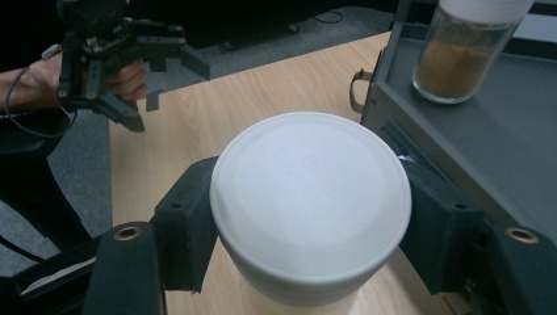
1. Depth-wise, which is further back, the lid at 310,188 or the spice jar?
The spice jar.
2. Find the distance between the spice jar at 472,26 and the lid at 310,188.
9.4 inches.
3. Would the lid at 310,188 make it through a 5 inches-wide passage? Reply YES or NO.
YES.
